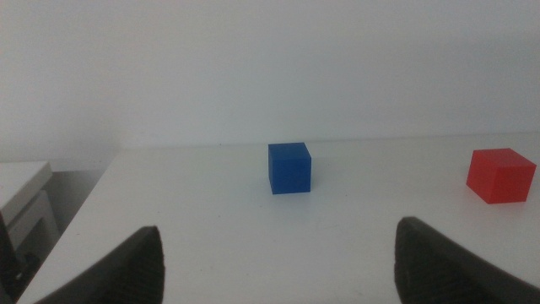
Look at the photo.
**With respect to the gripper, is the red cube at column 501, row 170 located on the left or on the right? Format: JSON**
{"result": "right"}

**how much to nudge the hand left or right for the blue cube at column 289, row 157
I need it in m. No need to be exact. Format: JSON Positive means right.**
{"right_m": 0.02}

